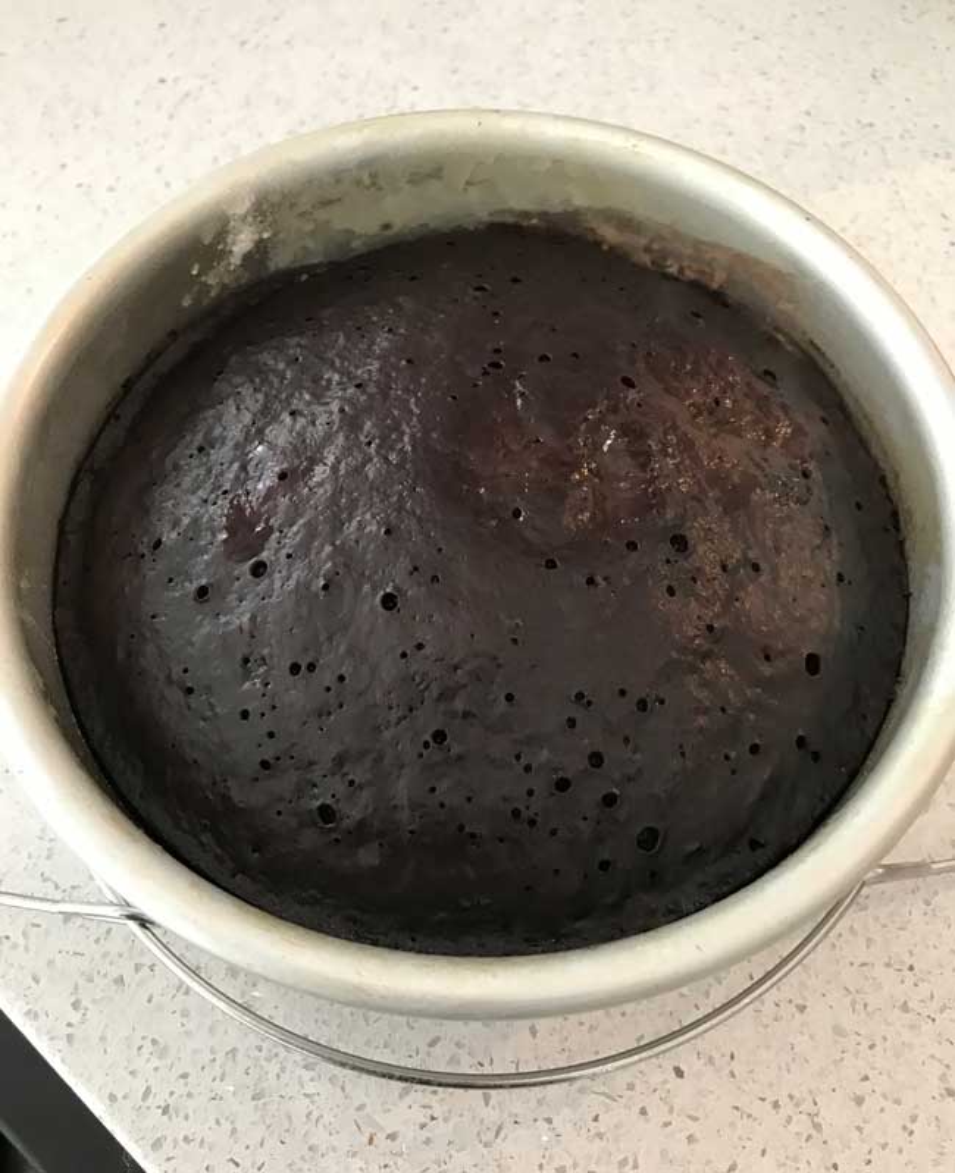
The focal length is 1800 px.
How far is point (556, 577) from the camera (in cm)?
41.3
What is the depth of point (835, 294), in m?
0.451
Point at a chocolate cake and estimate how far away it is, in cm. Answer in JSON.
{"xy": [484, 595], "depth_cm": 41.1}
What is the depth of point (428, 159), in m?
0.467
